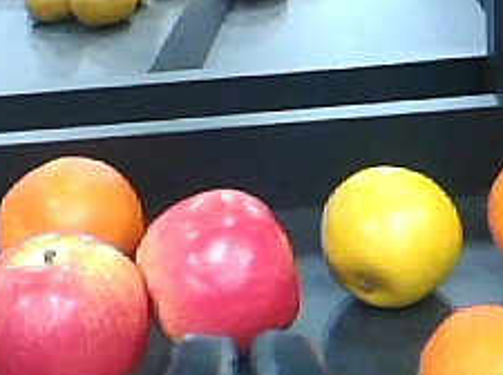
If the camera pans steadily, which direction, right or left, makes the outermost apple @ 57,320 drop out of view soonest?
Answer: Right.
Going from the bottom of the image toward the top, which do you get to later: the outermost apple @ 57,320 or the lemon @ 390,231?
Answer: The lemon.
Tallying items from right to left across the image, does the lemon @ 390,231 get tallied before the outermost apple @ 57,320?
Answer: Yes.
